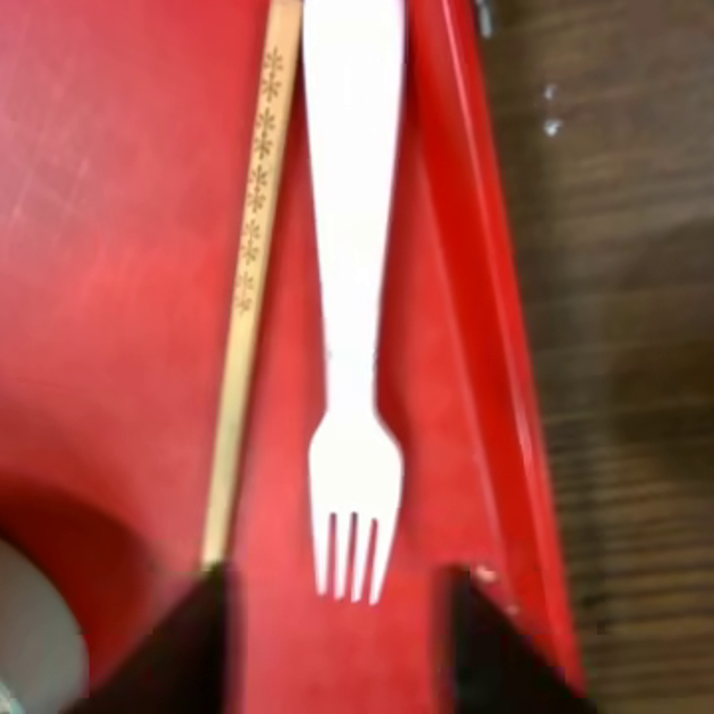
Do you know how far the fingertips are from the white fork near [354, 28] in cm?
11.4

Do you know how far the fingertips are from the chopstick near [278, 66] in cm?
11.4

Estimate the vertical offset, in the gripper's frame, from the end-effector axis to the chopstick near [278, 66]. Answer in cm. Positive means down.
-7.0

